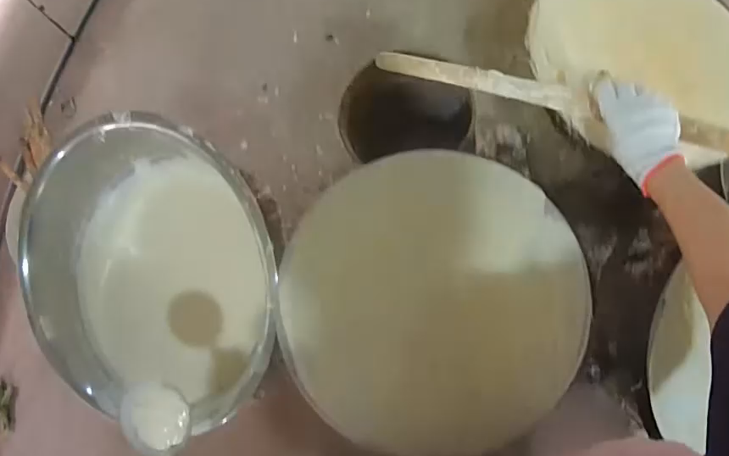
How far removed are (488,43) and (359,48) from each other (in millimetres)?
418

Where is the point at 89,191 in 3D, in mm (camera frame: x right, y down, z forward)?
(-549, -54, 935)

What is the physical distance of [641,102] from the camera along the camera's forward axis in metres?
0.521

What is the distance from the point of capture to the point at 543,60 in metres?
0.664

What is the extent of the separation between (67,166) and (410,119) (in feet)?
2.903

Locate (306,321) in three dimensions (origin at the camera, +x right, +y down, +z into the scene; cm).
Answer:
(-7.2, 11.6, 63.9)

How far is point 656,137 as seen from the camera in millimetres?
515

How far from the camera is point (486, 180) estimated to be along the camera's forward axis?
0.624 metres

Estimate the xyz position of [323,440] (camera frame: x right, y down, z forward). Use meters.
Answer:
(-0.121, 0.563, 1.302)

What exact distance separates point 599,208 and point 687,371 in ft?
1.432

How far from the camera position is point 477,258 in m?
0.602

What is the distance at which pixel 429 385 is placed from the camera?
2.005ft

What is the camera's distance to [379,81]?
1318mm

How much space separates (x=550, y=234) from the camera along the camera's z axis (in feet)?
1.991

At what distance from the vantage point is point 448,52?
1.580 m
